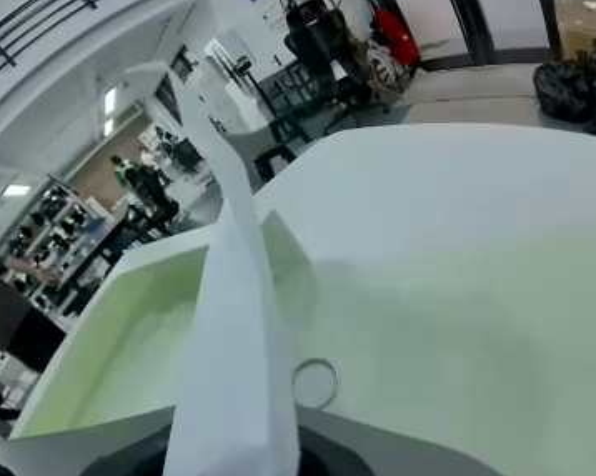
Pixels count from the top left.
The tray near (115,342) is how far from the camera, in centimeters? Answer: 20.6 centimeters
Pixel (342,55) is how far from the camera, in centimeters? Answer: 190.5 centimeters
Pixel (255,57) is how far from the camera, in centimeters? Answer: 337.9 centimeters
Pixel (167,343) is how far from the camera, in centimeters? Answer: 19.8 centimeters
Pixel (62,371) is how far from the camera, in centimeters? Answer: 14.7 centimeters
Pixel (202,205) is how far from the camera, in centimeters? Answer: 310.7 centimeters
